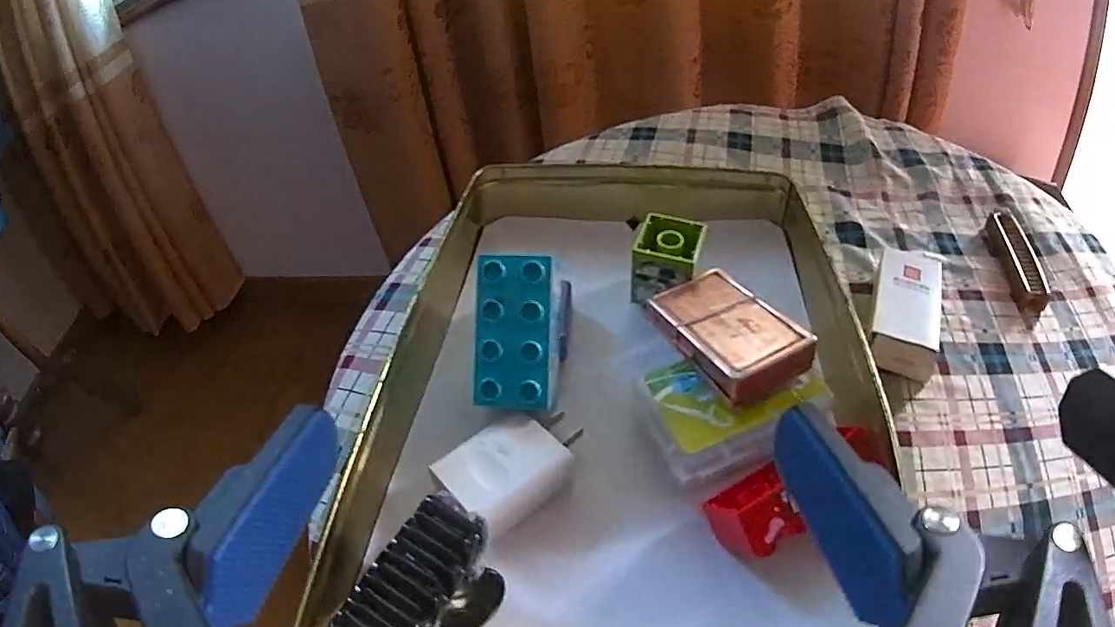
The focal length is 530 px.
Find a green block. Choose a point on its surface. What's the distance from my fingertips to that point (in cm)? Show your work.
Where the fingertips would meet: pixel (553, 395), depth ≈ 13.1 cm
Green block: pixel (667, 246), depth ≈ 25.3 cm
Ahead = object depth - fingertip depth = 25.3 - 13.1 = 12.2 cm
Right of the fingertips ≈ 5.5 cm
Down from the fingertips ≈ -4.1 cm
Straight-line distance = √(ahead² + right² + down²) = √(12.2² + 5.5² + (-4.1)²) = 14.0 cm
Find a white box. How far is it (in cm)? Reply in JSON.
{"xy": [907, 312], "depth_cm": 23.0}
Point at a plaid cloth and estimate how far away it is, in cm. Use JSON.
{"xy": [980, 449], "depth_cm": 18.6}
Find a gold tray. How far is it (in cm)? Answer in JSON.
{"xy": [591, 191], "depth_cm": 32.5}
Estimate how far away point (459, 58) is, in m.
0.708
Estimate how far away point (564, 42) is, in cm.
65.7
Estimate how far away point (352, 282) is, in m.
1.189
